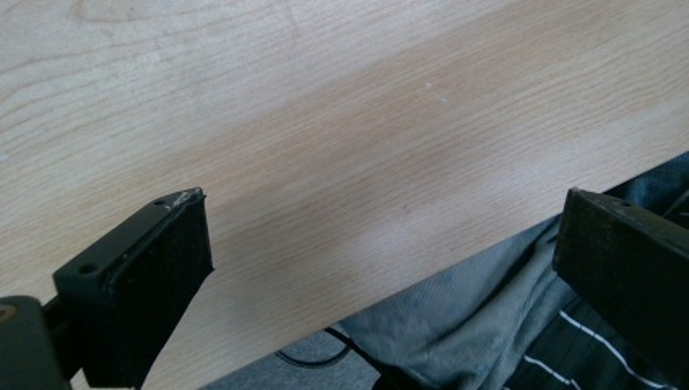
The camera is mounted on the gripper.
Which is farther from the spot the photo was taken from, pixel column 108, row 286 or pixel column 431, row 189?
pixel column 431, row 189
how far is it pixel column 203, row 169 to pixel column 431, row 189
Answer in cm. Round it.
8 centimetres
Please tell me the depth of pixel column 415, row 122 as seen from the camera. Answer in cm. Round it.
13 centimetres
